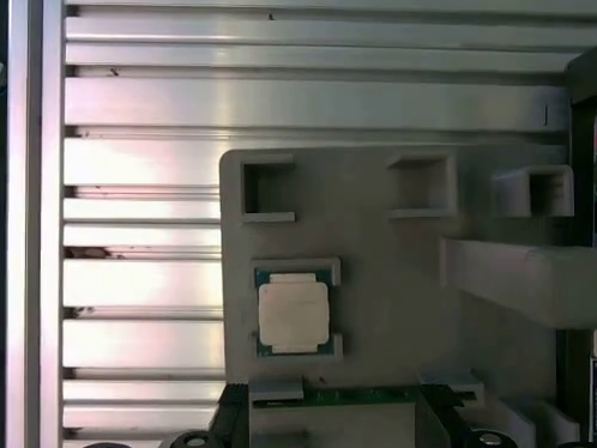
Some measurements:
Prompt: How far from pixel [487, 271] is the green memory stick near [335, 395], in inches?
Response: 5.1 in

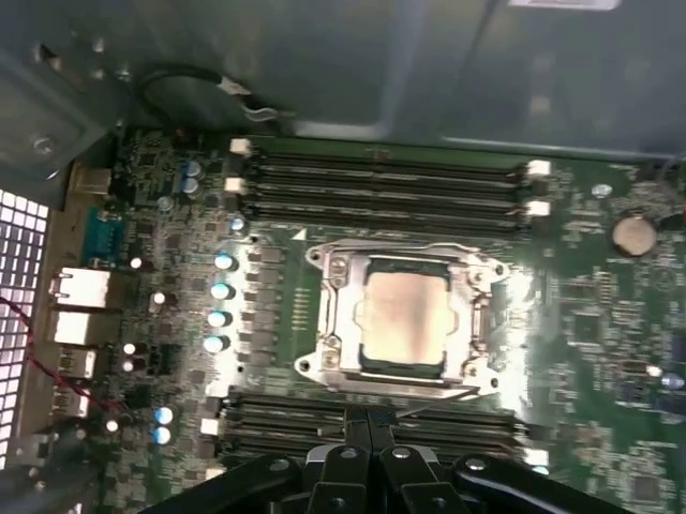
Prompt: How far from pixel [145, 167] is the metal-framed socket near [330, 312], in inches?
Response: 5.1 in

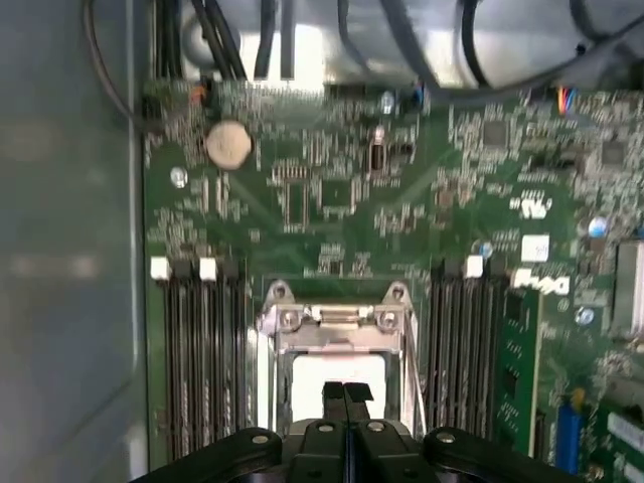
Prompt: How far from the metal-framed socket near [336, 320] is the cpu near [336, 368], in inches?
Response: 0.9 in

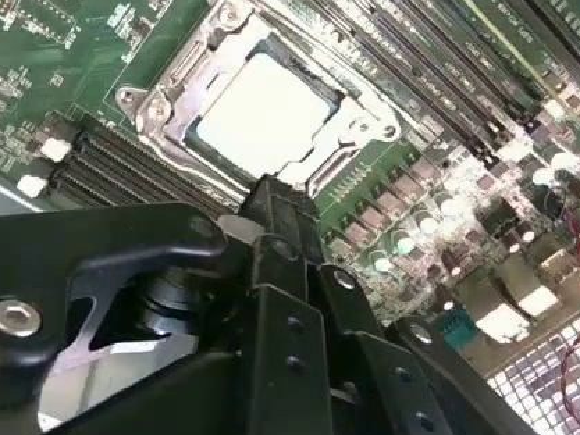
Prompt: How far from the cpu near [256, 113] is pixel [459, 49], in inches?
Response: 3.3 in

